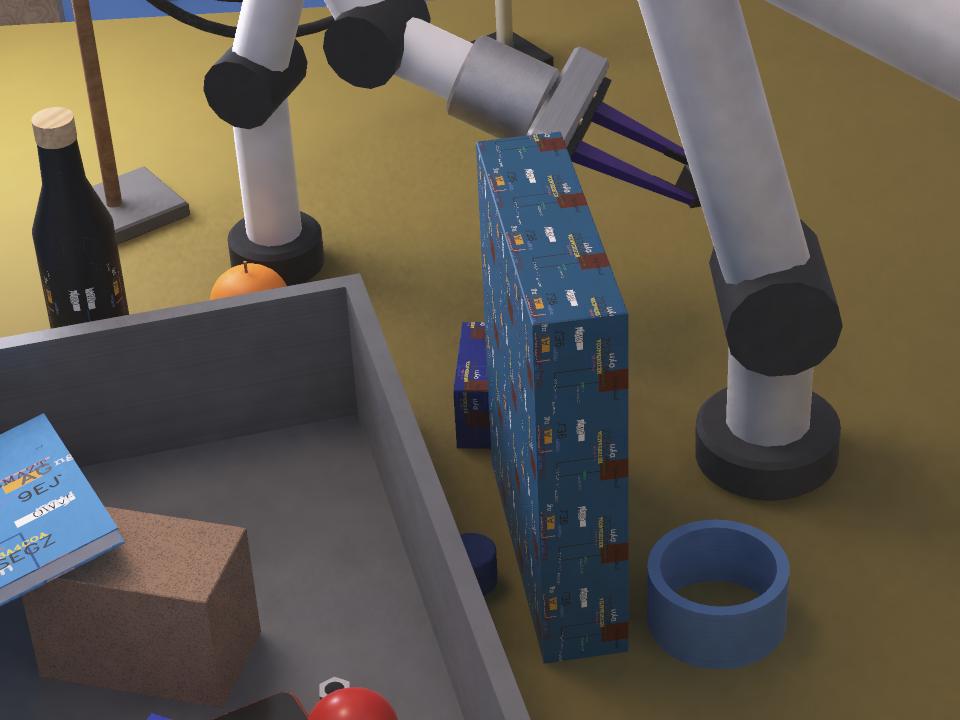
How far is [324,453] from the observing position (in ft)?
5.24

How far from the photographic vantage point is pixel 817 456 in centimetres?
152.6

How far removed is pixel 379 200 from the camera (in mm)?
1875

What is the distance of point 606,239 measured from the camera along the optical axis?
181.3cm

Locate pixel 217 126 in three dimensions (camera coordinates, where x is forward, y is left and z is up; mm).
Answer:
(1987, 240, 213)

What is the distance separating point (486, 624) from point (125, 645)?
0.25 meters

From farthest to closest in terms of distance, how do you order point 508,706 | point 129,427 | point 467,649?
1. point 129,427
2. point 467,649
3. point 508,706

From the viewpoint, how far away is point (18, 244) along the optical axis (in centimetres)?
184.4

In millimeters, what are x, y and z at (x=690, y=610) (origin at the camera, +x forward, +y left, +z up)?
(1385, -134, -160)

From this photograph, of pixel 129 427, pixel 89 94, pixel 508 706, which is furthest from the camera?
pixel 89 94

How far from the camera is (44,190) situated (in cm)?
157.8

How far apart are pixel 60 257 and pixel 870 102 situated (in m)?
0.78

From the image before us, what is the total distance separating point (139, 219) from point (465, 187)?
0.922 ft

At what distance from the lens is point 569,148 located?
156.4 centimetres

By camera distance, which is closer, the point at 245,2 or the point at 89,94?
the point at 245,2

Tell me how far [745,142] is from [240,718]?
1.595 ft

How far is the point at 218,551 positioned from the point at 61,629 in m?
0.12

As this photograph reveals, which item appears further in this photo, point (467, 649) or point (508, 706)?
point (467, 649)

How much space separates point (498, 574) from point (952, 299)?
0.47 metres

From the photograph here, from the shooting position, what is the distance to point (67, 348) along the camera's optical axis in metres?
1.53

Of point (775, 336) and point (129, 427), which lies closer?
point (775, 336)

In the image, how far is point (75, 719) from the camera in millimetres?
1393

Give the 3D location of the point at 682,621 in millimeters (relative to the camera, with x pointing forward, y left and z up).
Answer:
(1394, -130, -168)
